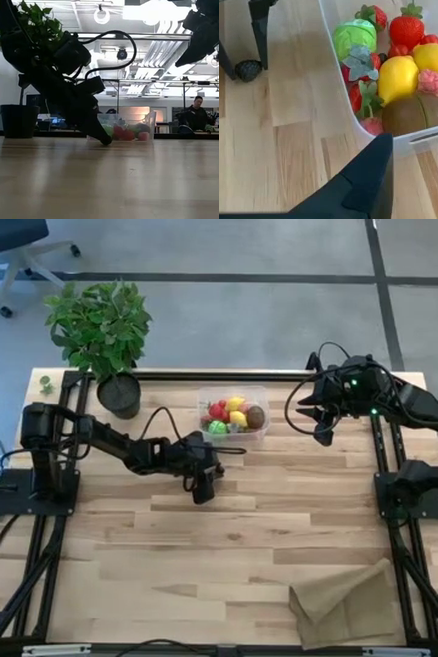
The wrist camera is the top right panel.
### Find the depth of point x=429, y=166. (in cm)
It's 31.0 cm away.

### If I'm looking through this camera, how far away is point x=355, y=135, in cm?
I'd say 32.7 cm.

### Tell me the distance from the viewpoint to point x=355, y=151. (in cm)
32.1 cm, roughly.

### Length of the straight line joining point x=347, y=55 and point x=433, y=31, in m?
Around 0.110 m.

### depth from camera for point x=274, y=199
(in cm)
It's roughly 30.5 cm from the lens.

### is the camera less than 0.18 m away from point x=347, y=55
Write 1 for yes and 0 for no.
0

